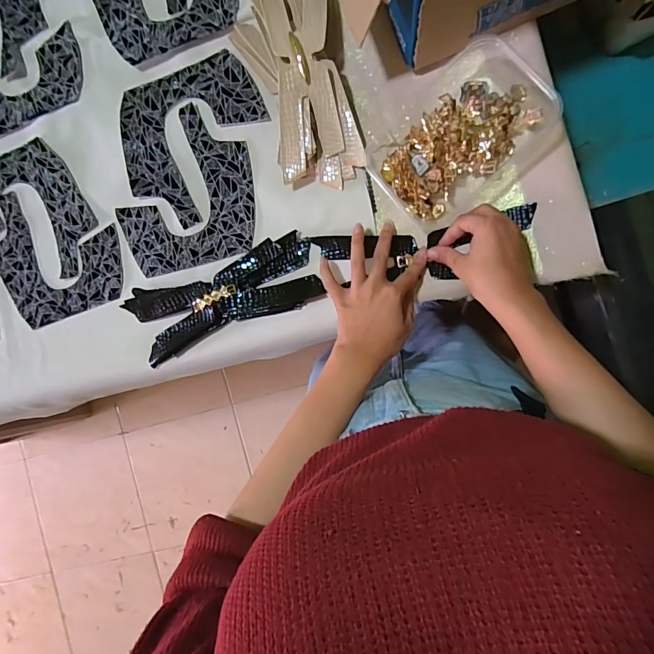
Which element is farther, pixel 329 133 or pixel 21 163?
pixel 21 163

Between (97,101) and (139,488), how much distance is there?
3.969ft

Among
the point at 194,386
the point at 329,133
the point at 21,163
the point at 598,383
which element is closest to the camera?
the point at 598,383

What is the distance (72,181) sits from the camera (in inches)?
19.88

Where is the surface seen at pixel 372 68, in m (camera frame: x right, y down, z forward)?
(0.052, -0.302, 0.463)

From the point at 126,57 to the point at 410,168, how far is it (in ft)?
1.234

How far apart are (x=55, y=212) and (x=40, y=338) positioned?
17.5cm

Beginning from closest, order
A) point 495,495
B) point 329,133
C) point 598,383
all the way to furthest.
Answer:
point 495,495, point 598,383, point 329,133

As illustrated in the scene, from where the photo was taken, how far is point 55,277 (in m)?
0.524

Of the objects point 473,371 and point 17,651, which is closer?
point 473,371

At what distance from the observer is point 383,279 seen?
17.16 inches

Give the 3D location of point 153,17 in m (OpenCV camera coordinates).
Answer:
(-0.217, -0.385, 0.477)

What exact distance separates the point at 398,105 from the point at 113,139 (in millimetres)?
351

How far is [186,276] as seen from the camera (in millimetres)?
502

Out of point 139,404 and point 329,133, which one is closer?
point 329,133

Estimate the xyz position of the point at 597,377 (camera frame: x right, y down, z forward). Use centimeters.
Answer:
(21.3, 3.9, 33.3)

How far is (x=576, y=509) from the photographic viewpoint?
0.163m

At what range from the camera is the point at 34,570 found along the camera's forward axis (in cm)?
131.1

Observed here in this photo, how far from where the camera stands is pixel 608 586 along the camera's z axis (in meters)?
0.141

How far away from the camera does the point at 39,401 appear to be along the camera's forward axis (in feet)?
1.792

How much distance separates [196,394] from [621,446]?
3.817 ft

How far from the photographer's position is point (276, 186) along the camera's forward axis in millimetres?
479

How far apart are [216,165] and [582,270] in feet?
1.410
